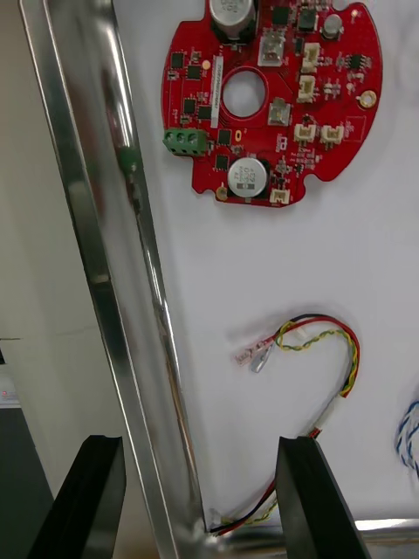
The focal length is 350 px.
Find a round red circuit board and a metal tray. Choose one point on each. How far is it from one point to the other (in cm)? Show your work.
Round red circuit board: pixel (271, 95), depth: about 14.2 cm
Metal tray: pixel (96, 217), depth: about 14.0 cm
Gap in the image plane: about 8.8 cm
Depth gap = 14.2 - 14.0 = 0.2 cm
Total distance = sqrt(gap in the image plane^2 + depth gap^2) = sqrt(8.8^2 + 0.2^2) = 8.8 cm
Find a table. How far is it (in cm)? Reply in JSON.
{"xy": [34, 262], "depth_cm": 18.0}
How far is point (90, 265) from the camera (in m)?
0.14
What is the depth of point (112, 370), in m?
0.16
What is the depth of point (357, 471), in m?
0.20
